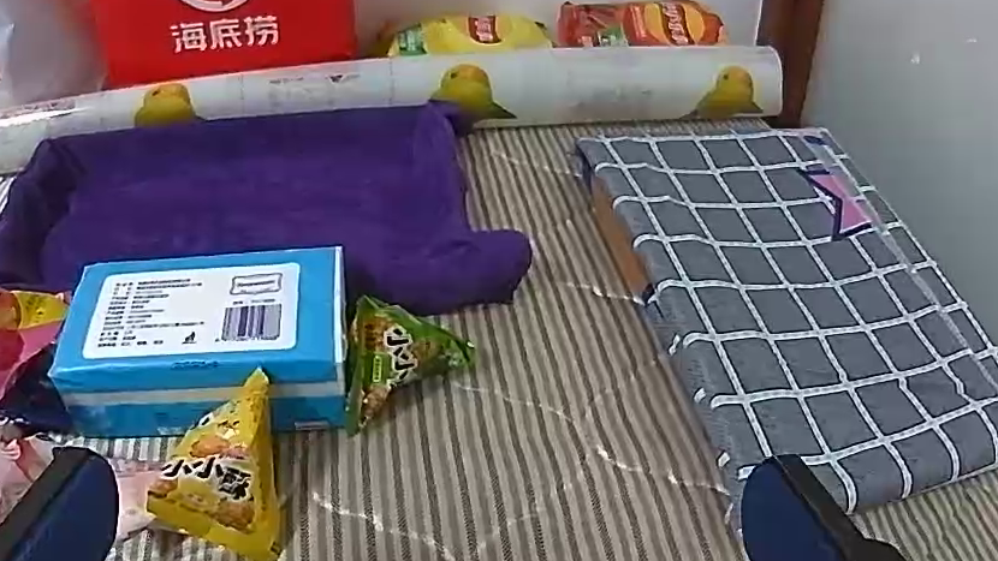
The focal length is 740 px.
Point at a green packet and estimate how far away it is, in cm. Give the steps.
Location: (399, 358)
Opposite edges: (358, 300), (407, 384)
Apparent size = √((407 − 358)² + (384 − 300)²) = 97 px
Real size ≈ 5.1 cm
Distance from the camera = focal length × real size ÷ apparent size = 740 × 5.1 ÷ 97 = 38.9 cm
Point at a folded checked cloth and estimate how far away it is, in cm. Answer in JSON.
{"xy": [800, 280], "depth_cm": 44.0}
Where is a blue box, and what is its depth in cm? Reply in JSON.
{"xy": [207, 333], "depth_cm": 36.3}
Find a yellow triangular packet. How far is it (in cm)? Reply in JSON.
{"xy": [224, 485], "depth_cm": 31.1}
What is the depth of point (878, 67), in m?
0.633
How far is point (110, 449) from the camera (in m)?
0.373
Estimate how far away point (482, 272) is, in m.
0.442
